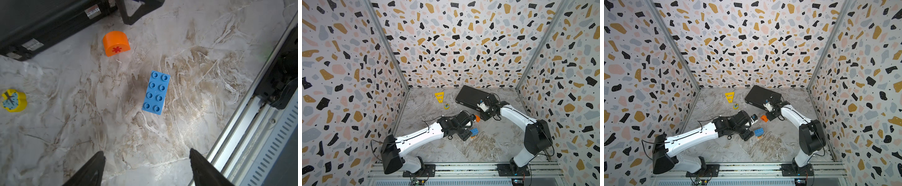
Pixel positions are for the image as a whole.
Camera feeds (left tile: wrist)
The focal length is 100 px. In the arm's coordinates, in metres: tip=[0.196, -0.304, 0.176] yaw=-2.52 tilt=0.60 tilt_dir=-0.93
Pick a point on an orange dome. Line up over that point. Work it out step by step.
Orange dome: at (116, 43)
Where the gripper would land: (148, 127)
Offset right in the picture ≈ -0.072 m
Offset up in the picture ≈ 0.183 m
Picture right, in the arm's axes = (cos(yaw), sin(yaw)) = (cos(-2.52), sin(-2.52)) = (-0.813, -0.582)
Picture up, in the arm's axes = (-sin(yaw), cos(yaw)) = (0.582, -0.813)
Move = offset right * picture right + offset up * picture up = -0.072 * (-0.813, -0.582) + 0.183 * (0.582, -0.813) = (0.165, -0.107) m
Goal = tip + move = (0.196, -0.304) + (0.165, -0.107) = (0.361, -0.411) m
Length of the move = sqrt(0.165^2 + (-0.107)^2) = 0.197 m
Lined up before the move (within 0.02 m)? 0.197 >= 0.02, so no
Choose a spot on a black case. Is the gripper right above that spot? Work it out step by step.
Black case: at (40, 20)
Where the gripper would land: (148, 127)
Offset right in the picture ≈ -0.227 m
Offset up in the picture ≈ 0.218 m
Picture right, in the arm's axes = (cos(yaw), sin(yaw)) = (cos(-2.52), sin(-2.52)) = (-0.813, -0.582)
Picture up, in the arm's axes = (-sin(yaw), cos(yaw)) = (0.582, -0.813)
Move = offset right * picture right + offset up * picture up = -0.227 * (-0.813, -0.582) + 0.218 * (0.582, -0.813) = (0.311, -0.045) m
Goal = tip + move = (0.196, -0.304) + (0.311, -0.045) = (0.507, -0.349) m
Length of the move = sqrt(0.311^2 + (-0.045)^2) = 0.314 m
Lined up (within 0.02 m)? 0.314 >= 0.02, so no
